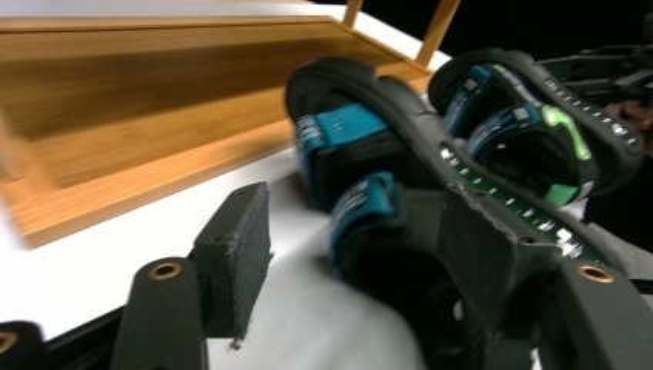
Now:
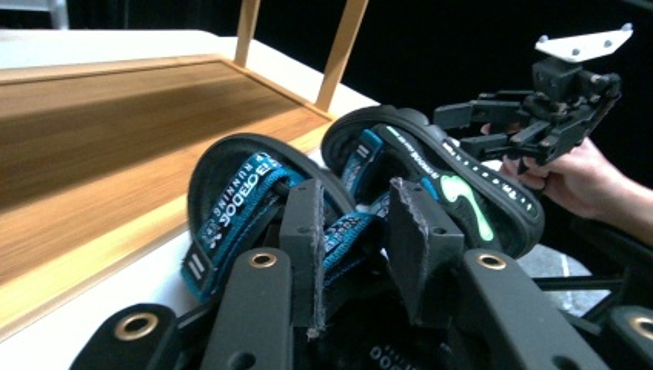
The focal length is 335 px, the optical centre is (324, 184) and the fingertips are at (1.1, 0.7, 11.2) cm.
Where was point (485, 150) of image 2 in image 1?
[586, 93]
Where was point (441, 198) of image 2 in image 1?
[541, 121]
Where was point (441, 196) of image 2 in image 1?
[541, 120]
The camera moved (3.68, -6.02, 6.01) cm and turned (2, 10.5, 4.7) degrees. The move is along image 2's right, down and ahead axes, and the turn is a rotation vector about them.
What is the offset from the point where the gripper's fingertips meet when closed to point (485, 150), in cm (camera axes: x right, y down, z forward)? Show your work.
In image 1: (586, 93)
Lens distortion: small
With the camera's turn undone = (586, 93) rotated by (-2, -10.5, -4.7) degrees = (490, 98)
Parallax in y = 98 - 150 = -52 px
Pixels from centre = 98 - 184 = -86 px
Depth = (focal length · move down - pixels from centre · move ahead) / parallax = (335 · (-6.02) - (-86) · 6.01) / (-52) = (-2016.7 - (-516.86)) / (-52) = -1499.84 / (-52) = 28.8 cm
Right of the camera ≈ 14.0 cm
Down from the camera ≈ -2.9 cm
Offset = (right, down, depth) - fingertips = (14.0, -2.9, 28.8) - (1.1, 0.7, 11.2) = (12.9, -3.6, 17.6) cm
Between the fingers? no
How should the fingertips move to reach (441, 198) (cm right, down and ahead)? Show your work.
In image 1: (541, 121)
Lens distortion: small
With the camera's turn undone = (541, 121) rotated by (-2, -10.5, -4.7) degrees = (457, 125)
Parallax in y = 125 - 198 = -73 px
Pixels from centre = 125 - 184 = -59 px
Depth = (focal length · move down - pixels from centre · move ahead) / parallax = (335 · (-6.02) - (-59) · 6.01) / (-73) = (-2016.7 - (-354.59)) / (-73) = -1662.11 / (-73) = 22.8 cm
Right of the camera = (x - centre x) · depth / focal length = (441 - 324) · 22.8 / 335 = 8.0 cm
Down from the camera = (y - centre y) · depth / focal length = (198 - 184) · 22.8 / 335 = 1.0 cm
Offset = (right, down, depth) - fingertips = (8.0, 1.0, 22.8) - (1.1, 0.7, 11.2) = (6.9, 0.3, 11.6) cm
Between the fingers? no
